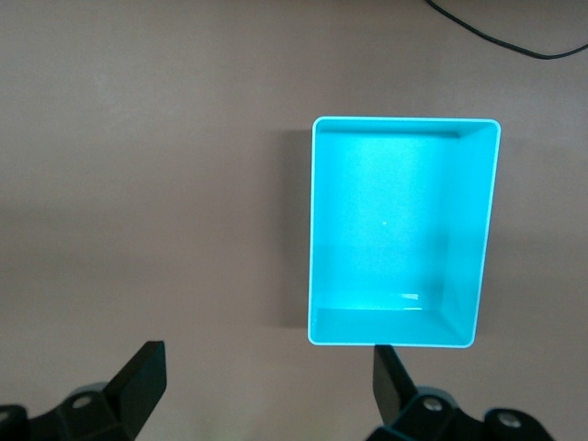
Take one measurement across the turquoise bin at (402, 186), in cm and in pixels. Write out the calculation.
Physical size ≈ 25.7 cm
Edge pixels: (311, 229), (487, 233)
Size in pixels = √((487 - 311)² + (233 - 229)²) = 176 px
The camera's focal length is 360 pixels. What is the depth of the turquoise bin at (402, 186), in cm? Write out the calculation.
Depth = focal length · physical size / size in pixels = 360 · 25.7 / 176 = 52.6 cm
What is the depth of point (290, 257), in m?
0.595
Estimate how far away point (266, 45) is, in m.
0.529
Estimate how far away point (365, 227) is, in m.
0.580
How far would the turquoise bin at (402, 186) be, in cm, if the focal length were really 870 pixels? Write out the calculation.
Depth = focal length · physical size / size in pixels = 870 · 25.7 / 176 = 127.0 cm
